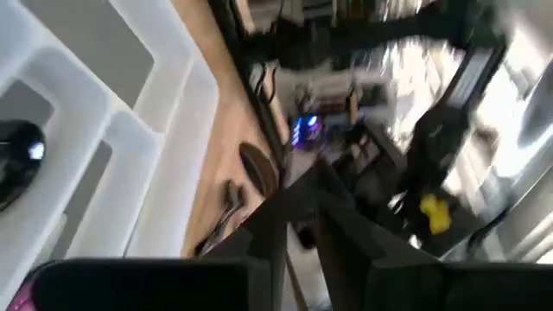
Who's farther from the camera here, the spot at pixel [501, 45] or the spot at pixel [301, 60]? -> Looks like the spot at pixel [301, 60].
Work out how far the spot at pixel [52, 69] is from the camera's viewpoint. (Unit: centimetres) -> 18.3 centimetres from the camera.
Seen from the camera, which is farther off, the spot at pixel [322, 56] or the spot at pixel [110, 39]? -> My answer is the spot at pixel [322, 56].
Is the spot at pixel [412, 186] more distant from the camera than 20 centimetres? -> yes
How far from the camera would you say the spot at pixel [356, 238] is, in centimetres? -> Approximately 6.8 centimetres.
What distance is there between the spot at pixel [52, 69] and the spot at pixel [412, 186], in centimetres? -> 33.7 centimetres
